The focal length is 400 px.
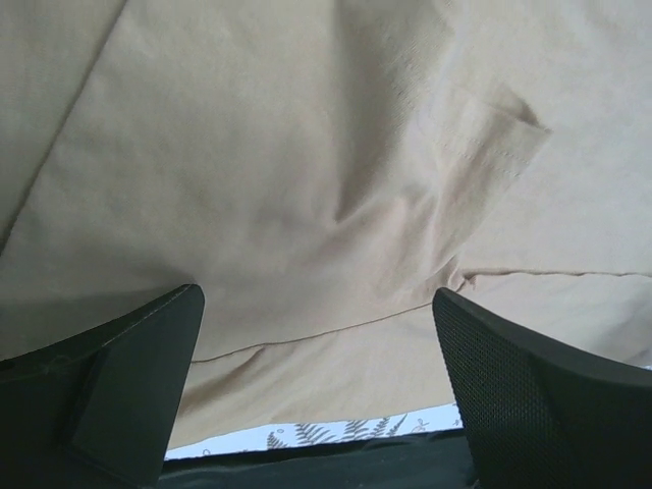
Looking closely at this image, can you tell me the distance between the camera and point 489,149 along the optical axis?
0.190m

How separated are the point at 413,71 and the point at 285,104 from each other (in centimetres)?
5.3

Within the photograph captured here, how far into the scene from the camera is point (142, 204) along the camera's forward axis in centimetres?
13.4

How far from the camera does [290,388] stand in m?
0.217

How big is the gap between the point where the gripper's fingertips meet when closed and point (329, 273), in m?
0.038

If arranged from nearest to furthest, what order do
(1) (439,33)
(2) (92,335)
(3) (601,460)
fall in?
1. (3) (601,460)
2. (2) (92,335)
3. (1) (439,33)

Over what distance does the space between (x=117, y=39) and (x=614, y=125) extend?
25.1 cm

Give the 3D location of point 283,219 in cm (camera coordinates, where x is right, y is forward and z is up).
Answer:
(-1.4, 16.1, 1.2)

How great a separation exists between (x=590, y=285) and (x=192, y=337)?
313 mm

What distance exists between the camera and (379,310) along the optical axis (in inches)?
8.49

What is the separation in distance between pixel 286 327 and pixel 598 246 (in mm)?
241

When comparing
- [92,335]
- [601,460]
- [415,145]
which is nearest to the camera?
[601,460]

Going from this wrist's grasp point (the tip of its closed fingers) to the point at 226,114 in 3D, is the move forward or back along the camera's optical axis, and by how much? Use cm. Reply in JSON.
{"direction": "back", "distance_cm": 1.8}

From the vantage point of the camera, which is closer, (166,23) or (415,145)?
(166,23)

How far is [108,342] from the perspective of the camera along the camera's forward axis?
0.090 metres

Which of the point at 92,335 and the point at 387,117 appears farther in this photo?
the point at 387,117

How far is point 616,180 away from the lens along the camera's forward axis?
252mm

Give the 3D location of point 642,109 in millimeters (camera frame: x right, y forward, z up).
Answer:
(186, 226, 79)

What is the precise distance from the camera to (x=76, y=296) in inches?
5.52

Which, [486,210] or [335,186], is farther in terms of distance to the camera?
[486,210]

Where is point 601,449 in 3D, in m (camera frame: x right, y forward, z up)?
(0.045, 0.062, -0.032)

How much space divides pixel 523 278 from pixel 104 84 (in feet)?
0.845

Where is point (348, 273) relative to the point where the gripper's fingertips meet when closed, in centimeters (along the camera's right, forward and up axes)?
(1.6, 4.2, 0.6)

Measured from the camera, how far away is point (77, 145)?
4.61 inches

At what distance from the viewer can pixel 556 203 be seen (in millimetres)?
237

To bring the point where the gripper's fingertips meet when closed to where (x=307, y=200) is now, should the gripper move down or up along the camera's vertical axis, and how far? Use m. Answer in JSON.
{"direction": "up", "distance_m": 0.037}
